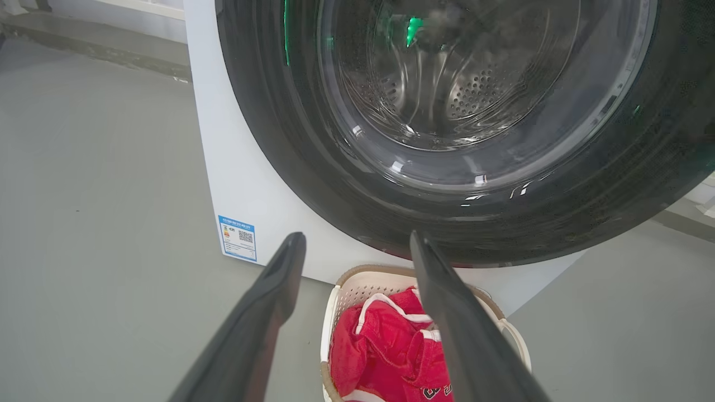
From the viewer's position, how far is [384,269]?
1.594ft

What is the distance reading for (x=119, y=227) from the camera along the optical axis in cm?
59.1

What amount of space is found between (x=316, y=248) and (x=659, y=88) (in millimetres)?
499

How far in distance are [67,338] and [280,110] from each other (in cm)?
51.2

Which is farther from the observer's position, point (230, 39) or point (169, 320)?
point (169, 320)

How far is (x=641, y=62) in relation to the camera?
259 mm

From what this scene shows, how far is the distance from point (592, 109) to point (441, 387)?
0.426 m

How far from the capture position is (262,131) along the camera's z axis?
1.150ft

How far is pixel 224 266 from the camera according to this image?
0.580 meters

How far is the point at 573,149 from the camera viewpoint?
12.52 inches

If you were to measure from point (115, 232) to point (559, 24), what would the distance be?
2.774 ft

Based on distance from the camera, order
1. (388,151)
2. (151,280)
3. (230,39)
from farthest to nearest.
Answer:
(151,280) > (388,151) > (230,39)

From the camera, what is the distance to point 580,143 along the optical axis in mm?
313

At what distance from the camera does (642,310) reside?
0.722 m

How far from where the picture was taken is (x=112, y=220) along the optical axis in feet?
1.969

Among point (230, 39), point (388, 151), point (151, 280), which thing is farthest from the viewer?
point (151, 280)

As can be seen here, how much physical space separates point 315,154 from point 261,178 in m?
0.125

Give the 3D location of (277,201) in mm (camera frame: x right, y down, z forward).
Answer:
(-132, 16, 461)

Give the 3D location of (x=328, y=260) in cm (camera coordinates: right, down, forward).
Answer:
(-5.4, 13.1, 52.7)

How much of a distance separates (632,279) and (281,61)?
45.45 inches

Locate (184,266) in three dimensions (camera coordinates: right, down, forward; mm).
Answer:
(-357, 153, 560)

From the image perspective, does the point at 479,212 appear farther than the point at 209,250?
No

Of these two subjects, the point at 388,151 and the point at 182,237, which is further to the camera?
the point at 182,237
